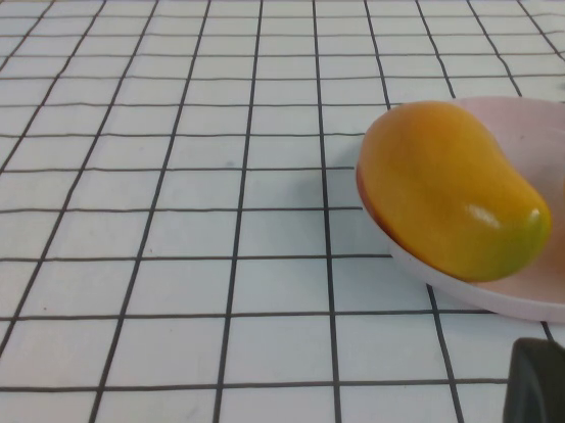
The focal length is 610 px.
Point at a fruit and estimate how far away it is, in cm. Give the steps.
Location: (438, 183)
Edge pixels: (392, 238), (501, 152)
Size in the image = √((501 − 392)² + (238 − 152)²) = 139 px
True size ≈ 6.2 cm
Depth = focal length × true size ÷ size in the image = 610 × 6.2 ÷ 139 = 27.2 cm
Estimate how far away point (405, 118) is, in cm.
30.0
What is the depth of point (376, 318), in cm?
28.5
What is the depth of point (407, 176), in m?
0.281
